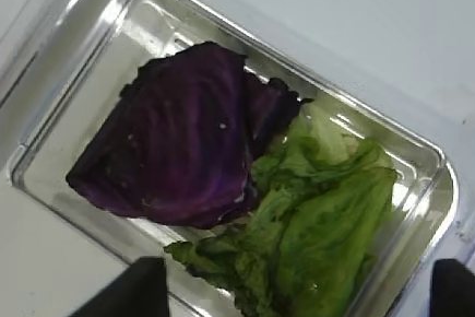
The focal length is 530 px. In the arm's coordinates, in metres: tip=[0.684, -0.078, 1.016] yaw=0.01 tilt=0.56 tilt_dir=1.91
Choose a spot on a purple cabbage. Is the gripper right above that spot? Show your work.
Purple cabbage: at (169, 157)
Where the gripper would land: (357, 260)
Offset right in the image ≈ -0.097 m
Offset up in the image ≈ 0.053 m
Image right, in the arm's axes = (cos(yaw), sin(yaw)) = (cos(0.01), sin(0.01)) = (1.000, 0.010)
Image up, in the arm's axes = (-sin(yaw), cos(yaw)) = (-0.010, 1.000)
Move = offset right × image right + offset up × image up = -0.097 × (1.000, 0.010) + 0.053 × (-0.010, 1.000) = (-0.098, 0.052) m
New position = tip + move = (0.684, -0.078) + (-0.098, 0.052) = (0.586, -0.026) m
Distance to move = √((-0.098)² + 0.052²) = 0.111 m
Lined up (within 0.02 m)? 0.111 ≥ 0.02, so no
